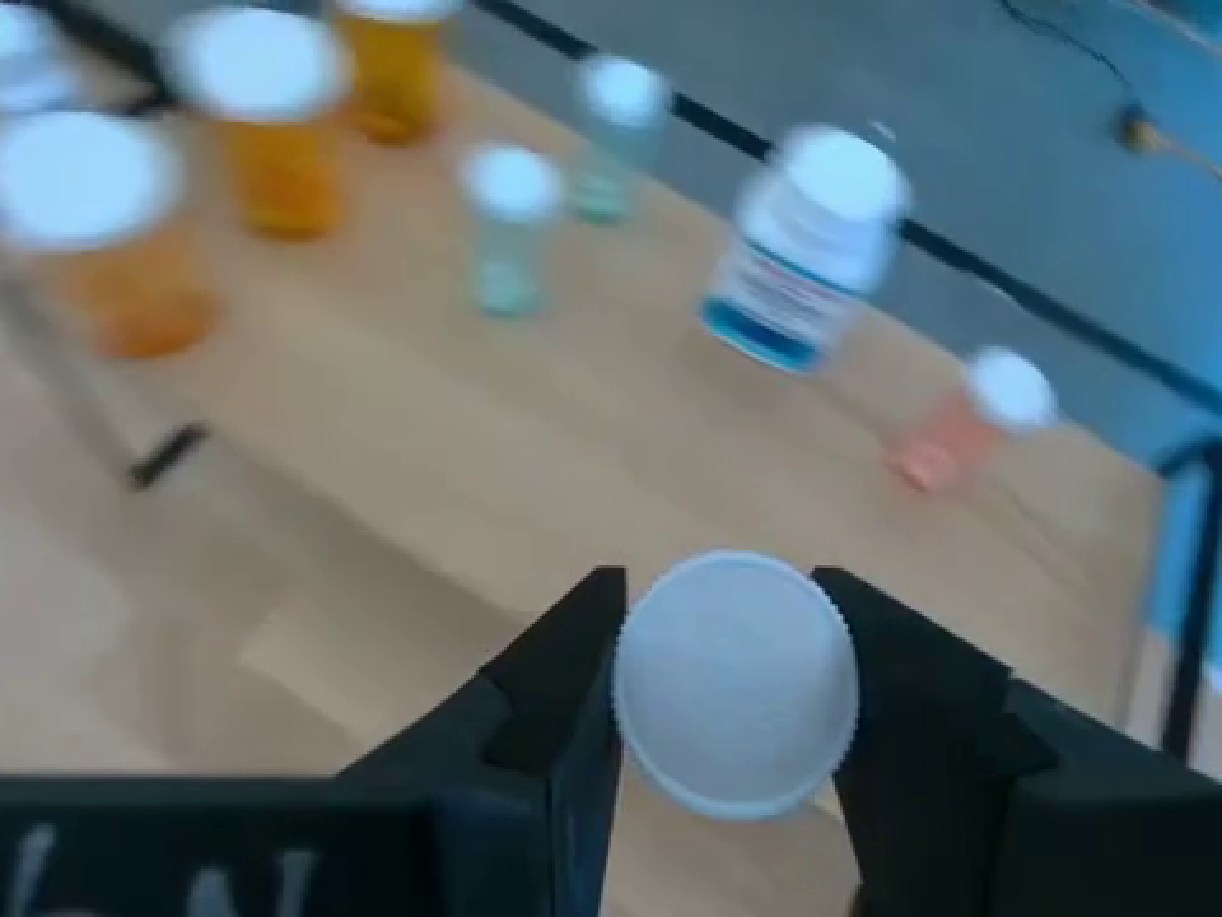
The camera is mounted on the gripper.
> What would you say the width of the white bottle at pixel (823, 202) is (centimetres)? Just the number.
5.8
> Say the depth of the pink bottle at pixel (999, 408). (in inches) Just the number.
10.6
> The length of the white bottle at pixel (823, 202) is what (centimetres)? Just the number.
9.0
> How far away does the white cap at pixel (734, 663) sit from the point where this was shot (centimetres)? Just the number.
8.9
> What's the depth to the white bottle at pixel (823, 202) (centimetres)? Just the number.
26.8
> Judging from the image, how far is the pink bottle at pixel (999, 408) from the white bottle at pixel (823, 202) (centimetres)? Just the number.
8.9
